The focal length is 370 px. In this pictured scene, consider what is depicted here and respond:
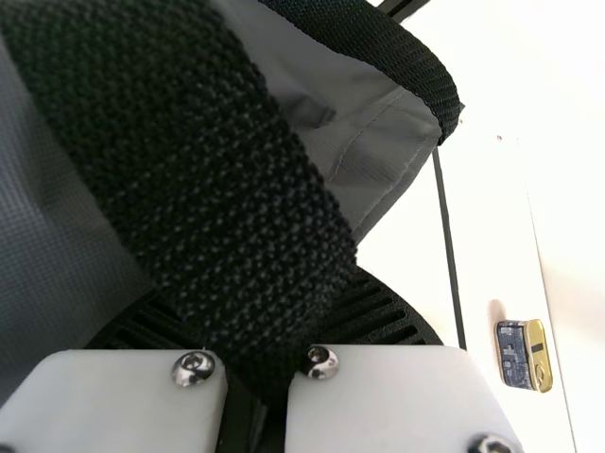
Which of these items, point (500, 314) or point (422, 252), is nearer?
point (422, 252)

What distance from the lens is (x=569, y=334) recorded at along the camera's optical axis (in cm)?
63.0

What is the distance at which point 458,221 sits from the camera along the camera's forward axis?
1.777 feet

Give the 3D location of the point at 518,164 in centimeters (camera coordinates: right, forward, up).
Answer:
(41.5, 70.3, 10.8)

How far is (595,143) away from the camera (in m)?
0.622

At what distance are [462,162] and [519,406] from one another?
0.376m

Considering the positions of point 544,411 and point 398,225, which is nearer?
point 398,225

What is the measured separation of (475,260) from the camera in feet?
1.795

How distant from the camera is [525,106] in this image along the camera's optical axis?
60.6 centimetres

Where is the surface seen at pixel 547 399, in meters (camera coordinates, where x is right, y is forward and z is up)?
(0.399, 0.594, -0.292)

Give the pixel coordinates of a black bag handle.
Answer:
(218, 189)

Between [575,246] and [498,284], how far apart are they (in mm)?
185

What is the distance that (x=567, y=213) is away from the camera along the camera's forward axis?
64.8cm

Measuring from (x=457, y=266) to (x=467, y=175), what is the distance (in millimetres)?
157

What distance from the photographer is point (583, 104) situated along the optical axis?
2.006ft

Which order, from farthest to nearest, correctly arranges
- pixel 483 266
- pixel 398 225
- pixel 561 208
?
pixel 561 208
pixel 483 266
pixel 398 225

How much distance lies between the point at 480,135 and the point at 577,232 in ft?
0.782

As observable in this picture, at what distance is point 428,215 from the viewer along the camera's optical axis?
1.641 feet
